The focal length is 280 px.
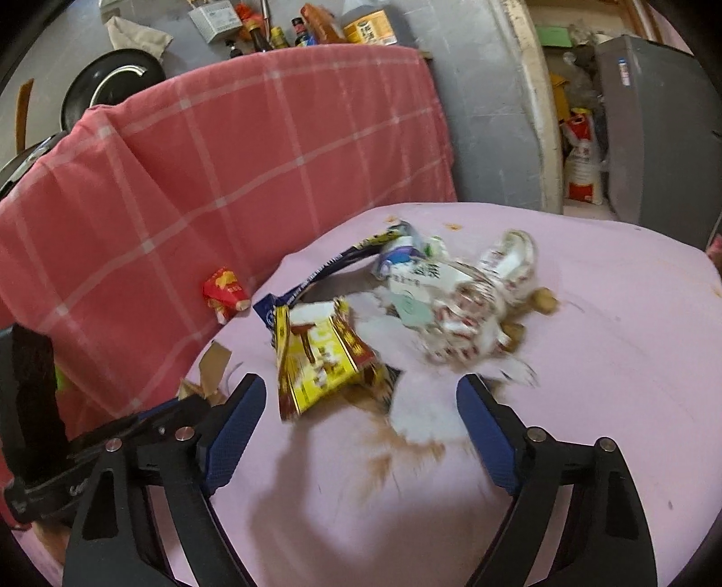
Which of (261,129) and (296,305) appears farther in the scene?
(261,129)

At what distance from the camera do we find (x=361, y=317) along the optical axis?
18.9 cm

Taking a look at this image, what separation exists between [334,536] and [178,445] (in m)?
0.075

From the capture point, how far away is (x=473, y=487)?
83 mm

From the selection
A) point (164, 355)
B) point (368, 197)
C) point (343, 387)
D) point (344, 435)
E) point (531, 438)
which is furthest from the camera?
point (368, 197)

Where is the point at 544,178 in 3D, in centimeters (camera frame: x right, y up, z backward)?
(43.3, 28.4, -48.9)

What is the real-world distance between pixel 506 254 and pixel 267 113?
0.258 meters

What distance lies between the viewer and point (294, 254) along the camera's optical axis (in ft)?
0.966

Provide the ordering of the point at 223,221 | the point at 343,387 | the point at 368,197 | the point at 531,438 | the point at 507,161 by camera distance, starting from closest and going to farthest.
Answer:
the point at 531,438 → the point at 343,387 → the point at 223,221 → the point at 368,197 → the point at 507,161

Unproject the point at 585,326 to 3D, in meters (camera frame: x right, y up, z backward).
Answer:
(0.133, -0.015, -0.122)

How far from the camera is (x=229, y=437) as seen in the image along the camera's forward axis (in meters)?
0.076

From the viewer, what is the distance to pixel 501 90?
1.328ft

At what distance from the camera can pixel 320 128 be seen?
0.926ft

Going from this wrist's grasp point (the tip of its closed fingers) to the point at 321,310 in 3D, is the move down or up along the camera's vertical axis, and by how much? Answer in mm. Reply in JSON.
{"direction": "up", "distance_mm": 31}

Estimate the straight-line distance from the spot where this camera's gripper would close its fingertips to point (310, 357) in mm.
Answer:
29

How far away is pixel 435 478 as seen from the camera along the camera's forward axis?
92mm

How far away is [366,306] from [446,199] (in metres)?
0.447

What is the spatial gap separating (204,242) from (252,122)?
0.421 ft

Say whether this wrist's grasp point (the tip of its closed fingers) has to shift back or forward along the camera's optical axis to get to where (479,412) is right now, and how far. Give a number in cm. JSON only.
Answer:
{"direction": "back", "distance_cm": 4.2}

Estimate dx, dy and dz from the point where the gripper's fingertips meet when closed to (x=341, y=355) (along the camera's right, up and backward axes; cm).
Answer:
(-0.9, 0.9, -0.9)

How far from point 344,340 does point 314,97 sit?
11.27 inches

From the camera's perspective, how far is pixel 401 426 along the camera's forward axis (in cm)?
11.8

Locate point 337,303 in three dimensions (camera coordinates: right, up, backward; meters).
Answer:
(-0.012, -0.001, -0.167)

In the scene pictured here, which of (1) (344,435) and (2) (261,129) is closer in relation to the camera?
(1) (344,435)

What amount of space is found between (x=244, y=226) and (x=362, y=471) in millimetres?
250

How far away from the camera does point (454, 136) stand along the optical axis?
21.57 inches
